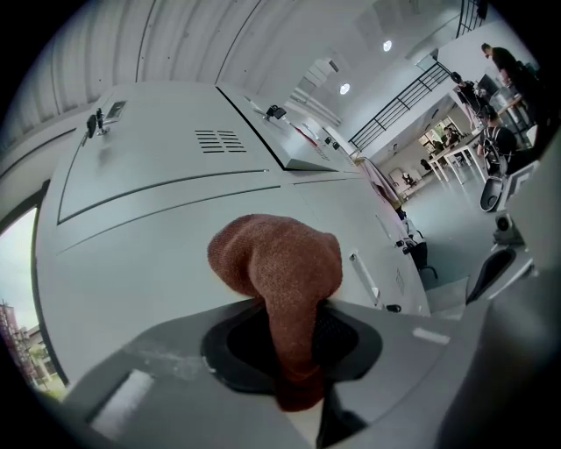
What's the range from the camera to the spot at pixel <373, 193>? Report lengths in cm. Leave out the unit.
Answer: 52.3
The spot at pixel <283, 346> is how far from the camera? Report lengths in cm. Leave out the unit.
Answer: 6.7
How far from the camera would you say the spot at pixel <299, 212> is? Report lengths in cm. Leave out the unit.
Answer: 18.0
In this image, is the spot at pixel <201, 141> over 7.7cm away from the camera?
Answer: Yes.
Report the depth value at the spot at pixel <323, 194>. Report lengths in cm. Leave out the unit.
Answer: 24.3
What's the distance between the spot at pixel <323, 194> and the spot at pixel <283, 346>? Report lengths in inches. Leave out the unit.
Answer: 9.3
